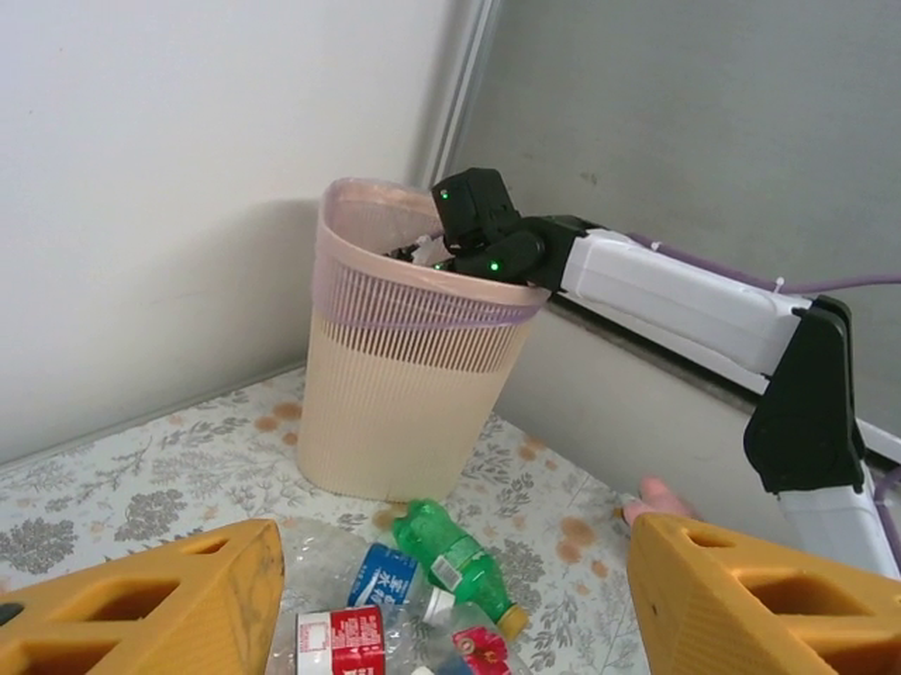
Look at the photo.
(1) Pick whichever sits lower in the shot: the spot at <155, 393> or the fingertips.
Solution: the fingertips
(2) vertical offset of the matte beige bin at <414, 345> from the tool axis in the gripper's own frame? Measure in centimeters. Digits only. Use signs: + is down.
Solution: 15.8
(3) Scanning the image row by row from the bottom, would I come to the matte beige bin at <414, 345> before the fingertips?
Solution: no
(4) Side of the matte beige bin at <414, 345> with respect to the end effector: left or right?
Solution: left
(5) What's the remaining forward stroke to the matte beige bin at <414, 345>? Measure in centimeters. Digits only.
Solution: 39.9
